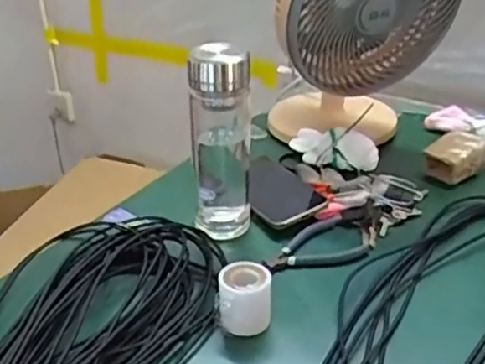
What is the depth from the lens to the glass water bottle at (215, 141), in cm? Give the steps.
Opposite edges: (217, 42), (222, 241)
Actual size parallel to the image plane: about 22.2 cm
Apparent size = sqrt((222 - 217)^2 + (241 - 42)^2) = 199 px
Focal length: about 620 px
Distance = focal length * actual size / apparent size = 620 * 22.2 / 199 = 69.2 cm
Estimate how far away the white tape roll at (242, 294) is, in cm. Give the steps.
Opposite edges: (244, 260), (244, 336)
Actual size parallel to the image plane: about 7.1 cm
Apparent size = 336 - 260 = 76 px
Distance = focal length * actual size / apparent size = 620 * 7.1 / 76 = 57.9 cm
